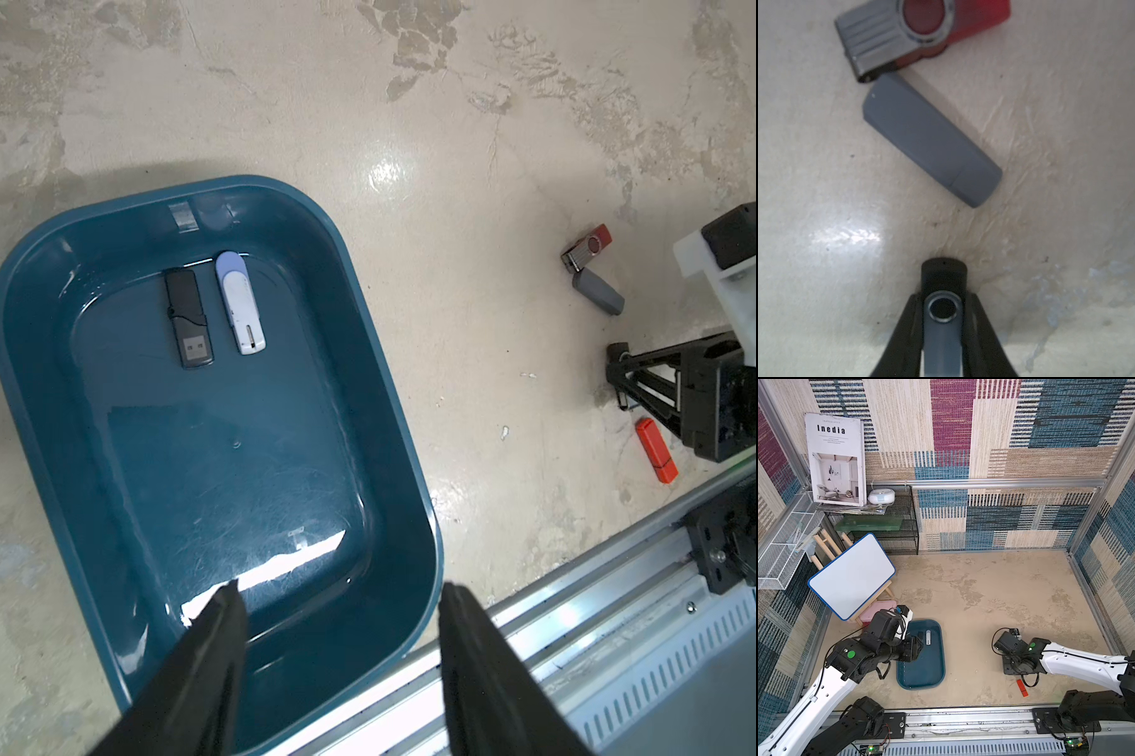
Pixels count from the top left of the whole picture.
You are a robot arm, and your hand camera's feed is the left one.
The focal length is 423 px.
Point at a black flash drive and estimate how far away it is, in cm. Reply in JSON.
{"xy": [190, 316], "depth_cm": 24.7}
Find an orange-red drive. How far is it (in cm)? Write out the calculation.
Position in the image: (656, 450)
Endpoints: (641, 418), (672, 482)
Size in the image = √((672 − 641)² + (482 − 418)²) = 71 px
True size ≈ 6.2 cm
Distance from the camera = focal length × true size / size in the image = 423 × 6.2 / 71 = 36.9 cm
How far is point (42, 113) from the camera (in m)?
0.241
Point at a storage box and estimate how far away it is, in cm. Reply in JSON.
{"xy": [219, 470], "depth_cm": 25.3}
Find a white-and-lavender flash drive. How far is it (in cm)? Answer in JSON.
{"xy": [241, 305], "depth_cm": 25.6}
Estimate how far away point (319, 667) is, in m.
0.226
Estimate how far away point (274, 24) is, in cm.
29.3
